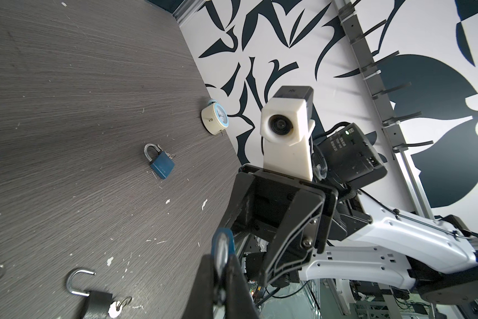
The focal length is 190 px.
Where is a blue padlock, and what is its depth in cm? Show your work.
Location: (161, 164)
Edge pixels: (145, 145), (170, 171)
Size in the image = sqrt((170 - 145)**2 + (171 - 145)**2) = 36 px
Actual size ~ 7.1 cm
Depth = focal length * actual size / size in the image = 190 * 7.1 / 36 = 37.5 cm
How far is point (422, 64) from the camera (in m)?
0.474
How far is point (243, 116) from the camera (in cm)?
71.6
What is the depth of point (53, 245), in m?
0.224
